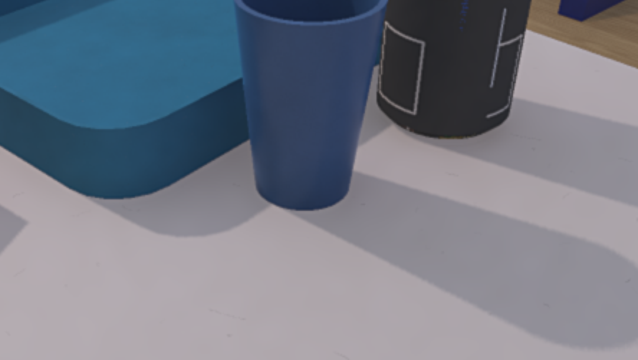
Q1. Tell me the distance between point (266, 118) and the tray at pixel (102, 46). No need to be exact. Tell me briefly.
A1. Around 8 inches.

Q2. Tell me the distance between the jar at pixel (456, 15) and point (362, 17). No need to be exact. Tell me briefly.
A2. Around 3 inches.

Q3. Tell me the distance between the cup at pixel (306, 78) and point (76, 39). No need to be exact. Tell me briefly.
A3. Around 10 inches.

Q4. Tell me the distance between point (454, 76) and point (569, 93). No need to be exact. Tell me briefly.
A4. Around 4 inches.

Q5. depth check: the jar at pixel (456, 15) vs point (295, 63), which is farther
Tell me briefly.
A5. The jar at pixel (456, 15) is farther.

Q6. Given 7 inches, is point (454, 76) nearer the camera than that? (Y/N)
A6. N

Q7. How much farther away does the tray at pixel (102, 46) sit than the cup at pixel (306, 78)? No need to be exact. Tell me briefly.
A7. Depth difference is 7 inches.

